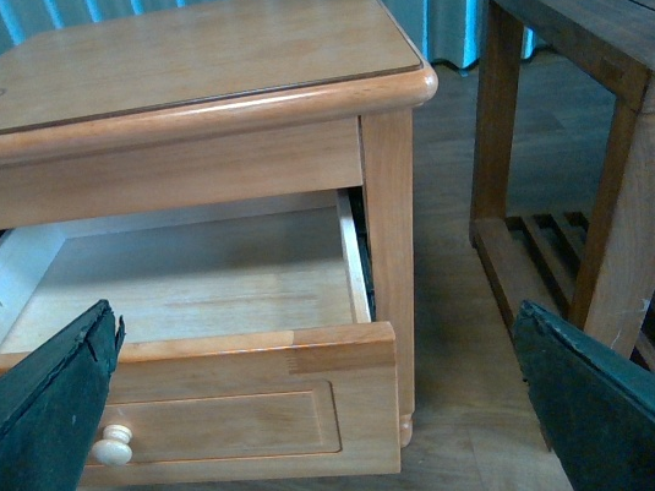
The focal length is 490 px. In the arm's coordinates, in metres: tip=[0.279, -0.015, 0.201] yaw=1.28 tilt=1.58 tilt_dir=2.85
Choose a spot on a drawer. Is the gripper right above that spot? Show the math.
Drawer: pixel (256, 374)
Spot straight below the gripper: (328, 441)
Gap right in the image ≈ -0.043 m
Gap up in the image ≈ 0.123 m
Image right, in the arm's axes = (cos(yaw), sin(yaw)) = (cos(1.28), sin(1.28)) = (0.287, 0.958)
Image up, in the arm's axes = (-sin(yaw), cos(yaw)) = (-0.958, 0.287)
Move = gap right * image right + gap up * image up = -0.043 * (0.287, 0.958) + 0.123 * (-0.958, 0.287) = (-0.130, -0.006) m
Goal = tip + move = (0.279, -0.015) + (-0.130, -0.006) = (0.149, -0.021) m
Distance to move = sqrt((-0.130)^2 + (-0.006)^2) = 0.130 m
Lined up (within 0.02 m)? 0.130 >= 0.02, so no
